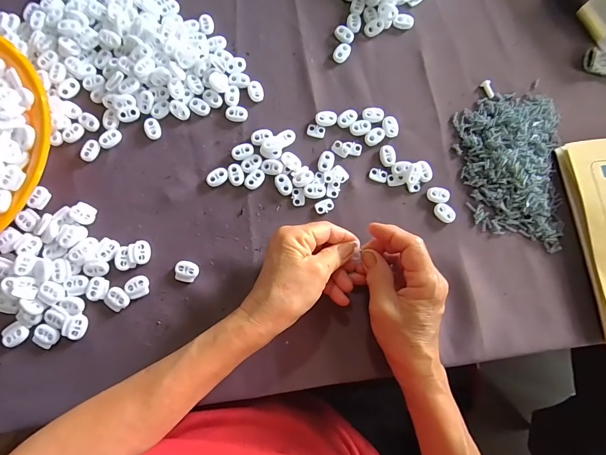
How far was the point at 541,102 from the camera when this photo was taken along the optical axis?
0.386 metres

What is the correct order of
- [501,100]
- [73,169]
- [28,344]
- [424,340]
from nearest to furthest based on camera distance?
[424,340] → [28,344] → [73,169] → [501,100]

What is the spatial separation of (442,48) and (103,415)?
0.471 m

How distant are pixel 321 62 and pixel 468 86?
0.543ft

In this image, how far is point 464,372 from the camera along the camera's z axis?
33.45 inches

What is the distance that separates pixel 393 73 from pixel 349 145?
101mm

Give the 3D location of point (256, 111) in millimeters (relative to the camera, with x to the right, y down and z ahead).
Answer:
(-49, -123, 364)

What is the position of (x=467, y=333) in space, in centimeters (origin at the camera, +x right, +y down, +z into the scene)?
(15.9, 10.3, 34.1)

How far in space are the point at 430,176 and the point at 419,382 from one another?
0.198m

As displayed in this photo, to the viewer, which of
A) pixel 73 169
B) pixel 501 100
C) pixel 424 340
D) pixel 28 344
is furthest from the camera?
pixel 501 100

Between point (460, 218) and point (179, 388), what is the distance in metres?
0.302

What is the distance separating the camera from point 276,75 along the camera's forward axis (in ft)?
1.222

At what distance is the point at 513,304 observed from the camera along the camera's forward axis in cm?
35.0

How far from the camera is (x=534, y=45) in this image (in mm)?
401

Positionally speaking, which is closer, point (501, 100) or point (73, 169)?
point (73, 169)

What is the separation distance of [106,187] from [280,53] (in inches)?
9.17

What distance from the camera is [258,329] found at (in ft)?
0.860

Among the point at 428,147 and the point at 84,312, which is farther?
the point at 428,147

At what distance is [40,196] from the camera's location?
13.01 inches

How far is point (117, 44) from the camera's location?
35.6cm

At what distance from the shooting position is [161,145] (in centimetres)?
35.2

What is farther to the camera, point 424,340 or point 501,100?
point 501,100

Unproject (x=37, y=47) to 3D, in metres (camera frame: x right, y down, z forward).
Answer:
(-0.276, -0.187, 0.350)
